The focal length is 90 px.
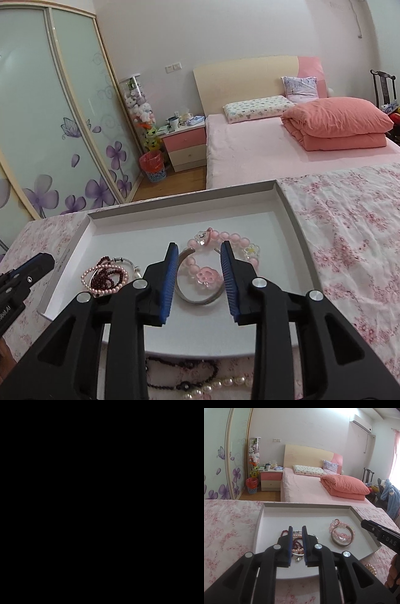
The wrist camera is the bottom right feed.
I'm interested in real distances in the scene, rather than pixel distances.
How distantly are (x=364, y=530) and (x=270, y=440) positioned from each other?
220.9 cm

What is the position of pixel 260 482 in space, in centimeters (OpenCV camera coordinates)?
(-92.5, -51.9, 187.4)

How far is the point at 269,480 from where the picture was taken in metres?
1.76

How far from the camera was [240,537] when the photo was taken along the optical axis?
182mm

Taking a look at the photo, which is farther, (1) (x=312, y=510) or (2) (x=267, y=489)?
(2) (x=267, y=489)

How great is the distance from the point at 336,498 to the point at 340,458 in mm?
1571

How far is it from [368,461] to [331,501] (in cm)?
265.5

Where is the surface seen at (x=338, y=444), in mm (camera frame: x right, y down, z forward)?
(973, -1599, 1882)

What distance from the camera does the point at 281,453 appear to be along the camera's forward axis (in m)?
1.81

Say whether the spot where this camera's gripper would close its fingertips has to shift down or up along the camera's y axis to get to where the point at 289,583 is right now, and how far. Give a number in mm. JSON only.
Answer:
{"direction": "down", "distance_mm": 107}

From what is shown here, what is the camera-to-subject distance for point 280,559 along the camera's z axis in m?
0.06

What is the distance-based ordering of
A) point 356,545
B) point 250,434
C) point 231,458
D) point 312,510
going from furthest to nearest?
point 250,434 → point 231,458 → point 312,510 → point 356,545

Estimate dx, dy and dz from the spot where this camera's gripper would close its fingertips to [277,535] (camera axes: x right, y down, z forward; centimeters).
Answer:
(-5.3, 3.7, 8.3)

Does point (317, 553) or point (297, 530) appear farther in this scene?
point (297, 530)

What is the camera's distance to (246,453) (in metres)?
1.53

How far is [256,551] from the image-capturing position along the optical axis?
150mm

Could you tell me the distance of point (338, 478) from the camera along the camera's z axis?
117.5 cm

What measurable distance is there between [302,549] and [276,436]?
2.19m

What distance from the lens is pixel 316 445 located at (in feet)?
6.05

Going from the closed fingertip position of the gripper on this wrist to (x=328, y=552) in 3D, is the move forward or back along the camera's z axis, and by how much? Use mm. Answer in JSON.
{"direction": "back", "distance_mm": 62}

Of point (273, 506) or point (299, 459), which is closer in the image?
point (273, 506)

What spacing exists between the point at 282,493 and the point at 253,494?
2.654 ft

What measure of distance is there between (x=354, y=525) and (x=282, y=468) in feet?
6.10

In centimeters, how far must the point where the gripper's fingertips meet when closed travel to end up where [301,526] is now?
12.6

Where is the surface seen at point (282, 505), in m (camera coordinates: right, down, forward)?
(-0.058, -0.002, 0.277)

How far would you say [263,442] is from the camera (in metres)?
1.57

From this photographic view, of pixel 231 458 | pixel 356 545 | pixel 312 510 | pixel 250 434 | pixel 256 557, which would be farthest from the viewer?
pixel 250 434
